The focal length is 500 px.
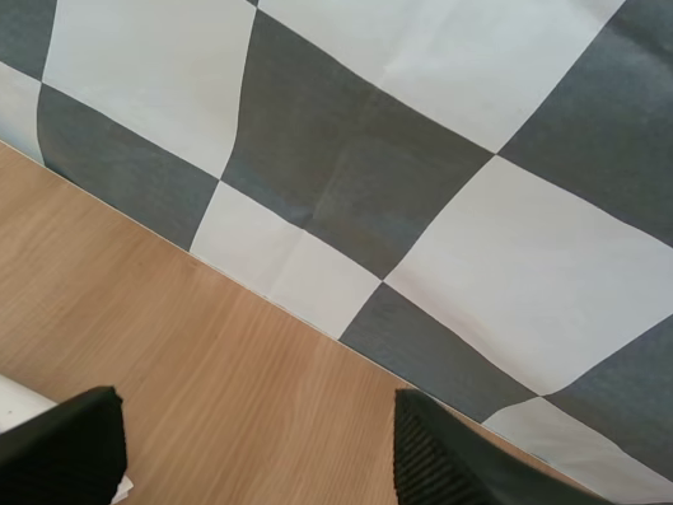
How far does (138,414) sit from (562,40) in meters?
0.337

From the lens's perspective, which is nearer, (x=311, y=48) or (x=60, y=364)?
(x=311, y=48)

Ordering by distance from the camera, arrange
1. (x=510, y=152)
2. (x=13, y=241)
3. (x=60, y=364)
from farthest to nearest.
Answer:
(x=13, y=241)
(x=60, y=364)
(x=510, y=152)

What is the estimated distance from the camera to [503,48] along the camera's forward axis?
0.247m

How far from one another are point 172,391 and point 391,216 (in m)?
0.203

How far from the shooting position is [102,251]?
0.399 m

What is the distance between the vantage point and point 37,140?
0.410 metres

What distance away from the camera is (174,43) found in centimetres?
32.4

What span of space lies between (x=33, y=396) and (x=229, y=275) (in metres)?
0.200

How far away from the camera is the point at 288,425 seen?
375 mm

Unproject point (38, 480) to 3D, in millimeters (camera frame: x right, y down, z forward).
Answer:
(-50, 39, 79)

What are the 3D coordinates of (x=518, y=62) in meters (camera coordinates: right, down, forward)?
(0.089, -0.093, 0.248)

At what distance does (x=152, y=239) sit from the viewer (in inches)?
16.77

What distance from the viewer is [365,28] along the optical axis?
262mm

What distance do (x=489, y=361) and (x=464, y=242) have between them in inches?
4.70

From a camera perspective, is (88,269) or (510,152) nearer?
(510,152)

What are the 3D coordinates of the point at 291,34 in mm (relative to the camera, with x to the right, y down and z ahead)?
(-25, -122, 279)

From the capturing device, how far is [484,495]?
0.069m

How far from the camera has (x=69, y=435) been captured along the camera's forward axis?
88 mm

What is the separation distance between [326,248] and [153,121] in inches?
6.53

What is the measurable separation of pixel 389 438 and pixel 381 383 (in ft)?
0.161

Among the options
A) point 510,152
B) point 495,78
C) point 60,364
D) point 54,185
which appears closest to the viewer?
point 495,78

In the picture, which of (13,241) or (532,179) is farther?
(13,241)
